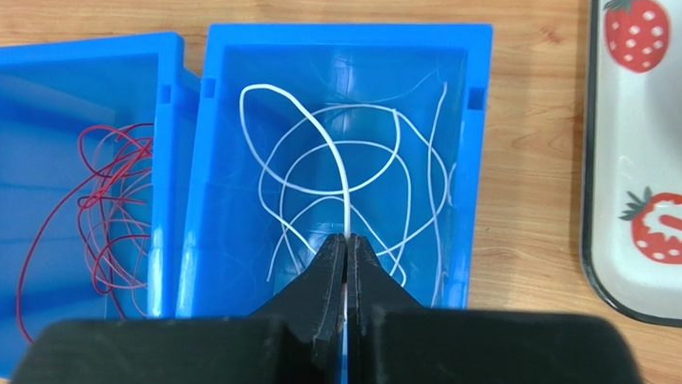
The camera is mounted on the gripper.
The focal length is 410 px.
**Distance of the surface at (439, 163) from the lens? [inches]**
11.9 in from the camera.

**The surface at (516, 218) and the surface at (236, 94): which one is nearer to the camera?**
The nearer one is the surface at (236, 94).

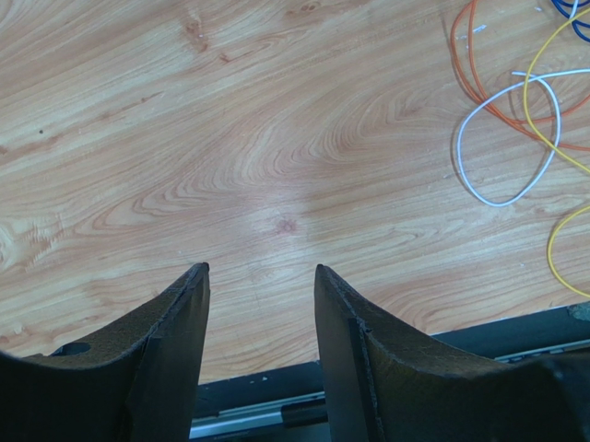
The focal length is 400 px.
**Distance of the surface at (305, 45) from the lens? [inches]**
12.0 in from the camera.

